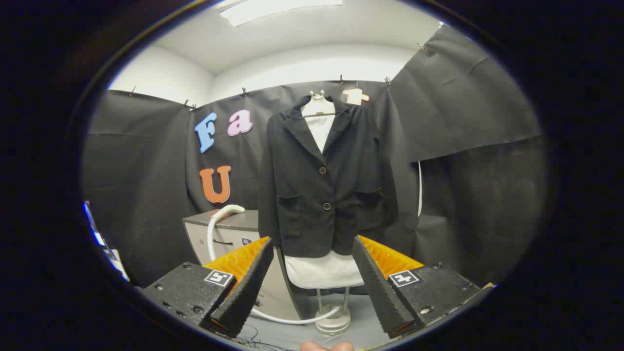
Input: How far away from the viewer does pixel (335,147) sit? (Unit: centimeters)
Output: 51.3
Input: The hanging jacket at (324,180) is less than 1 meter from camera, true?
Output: yes
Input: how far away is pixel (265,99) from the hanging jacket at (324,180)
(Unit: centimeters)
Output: 93.5
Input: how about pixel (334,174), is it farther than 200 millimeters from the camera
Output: yes
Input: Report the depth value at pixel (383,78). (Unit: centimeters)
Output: 100.8
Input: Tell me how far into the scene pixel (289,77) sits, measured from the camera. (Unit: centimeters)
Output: 107.5
